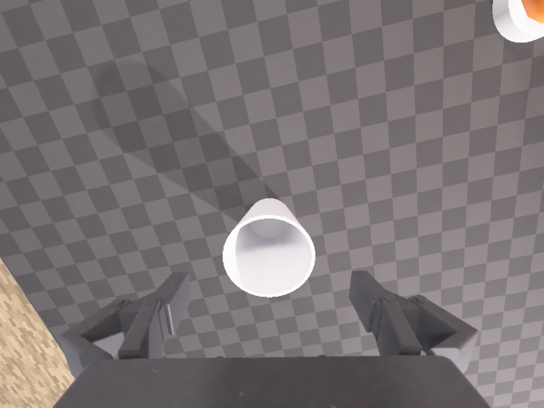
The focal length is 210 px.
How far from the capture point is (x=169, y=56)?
0.833 ft

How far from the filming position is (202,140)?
0.924 feet

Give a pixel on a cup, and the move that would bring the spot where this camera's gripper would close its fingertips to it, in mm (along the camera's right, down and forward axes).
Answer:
(269, 251), offset (-3, 15, 159)

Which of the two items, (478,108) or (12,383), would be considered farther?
(12,383)

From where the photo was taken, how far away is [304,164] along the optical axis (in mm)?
291

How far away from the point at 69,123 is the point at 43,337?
7.086 ft

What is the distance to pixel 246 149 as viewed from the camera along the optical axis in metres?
0.28

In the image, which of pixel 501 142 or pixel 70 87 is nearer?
pixel 70 87

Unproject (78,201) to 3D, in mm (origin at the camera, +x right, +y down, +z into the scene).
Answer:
(-276, -4, 304)

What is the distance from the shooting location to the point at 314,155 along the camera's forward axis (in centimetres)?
28.8

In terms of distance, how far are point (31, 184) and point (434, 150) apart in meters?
0.56

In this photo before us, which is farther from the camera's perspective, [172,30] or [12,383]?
[12,383]

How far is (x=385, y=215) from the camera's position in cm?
31.3

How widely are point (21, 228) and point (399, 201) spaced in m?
0.55

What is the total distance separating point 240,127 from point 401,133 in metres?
0.21

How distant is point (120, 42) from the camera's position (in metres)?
0.25

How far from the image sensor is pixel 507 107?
0.894 ft

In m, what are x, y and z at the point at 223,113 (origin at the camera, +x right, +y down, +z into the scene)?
(-0.061, -0.116, 0.272)
